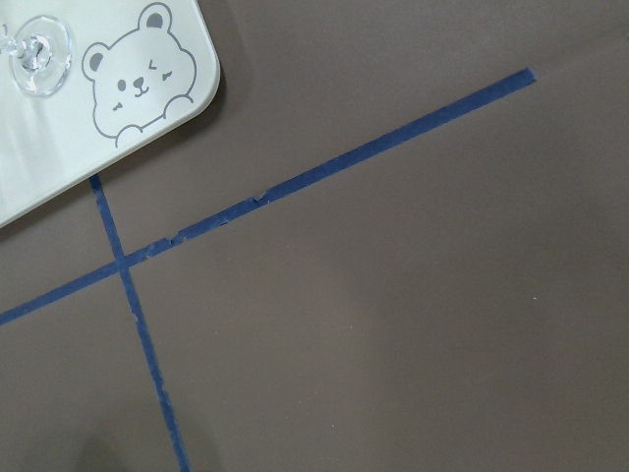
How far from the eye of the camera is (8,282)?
0.407 meters

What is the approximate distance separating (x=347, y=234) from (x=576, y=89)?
16.1cm

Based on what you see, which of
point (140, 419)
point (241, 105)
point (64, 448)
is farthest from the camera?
point (64, 448)

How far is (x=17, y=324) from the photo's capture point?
404 mm

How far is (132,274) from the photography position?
36.4 centimetres

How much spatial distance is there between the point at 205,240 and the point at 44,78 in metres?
0.209

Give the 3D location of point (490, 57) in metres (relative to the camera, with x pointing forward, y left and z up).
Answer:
(0.279, -0.108, 0.109)

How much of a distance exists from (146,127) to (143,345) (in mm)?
172

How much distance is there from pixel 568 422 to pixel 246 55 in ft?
1.049

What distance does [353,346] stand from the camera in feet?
1.005

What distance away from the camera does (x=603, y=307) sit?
260mm

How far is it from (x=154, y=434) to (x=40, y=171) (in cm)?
24.1

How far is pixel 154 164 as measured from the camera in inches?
14.06

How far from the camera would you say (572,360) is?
0.265m

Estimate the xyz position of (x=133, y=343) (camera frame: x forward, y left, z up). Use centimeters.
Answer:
(36.3, 14.6, -8.7)

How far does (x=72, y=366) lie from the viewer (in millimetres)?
383

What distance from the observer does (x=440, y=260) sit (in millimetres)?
289

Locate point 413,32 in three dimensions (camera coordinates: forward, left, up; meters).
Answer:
(0.294, -0.063, 0.131)

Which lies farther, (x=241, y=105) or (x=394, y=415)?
(x=241, y=105)

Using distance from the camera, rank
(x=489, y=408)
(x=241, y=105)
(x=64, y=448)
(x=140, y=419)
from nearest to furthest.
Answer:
(x=489, y=408) → (x=241, y=105) → (x=140, y=419) → (x=64, y=448)

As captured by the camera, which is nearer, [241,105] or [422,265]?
[422,265]

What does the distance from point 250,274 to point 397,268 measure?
4.21 inches

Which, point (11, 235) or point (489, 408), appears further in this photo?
point (11, 235)
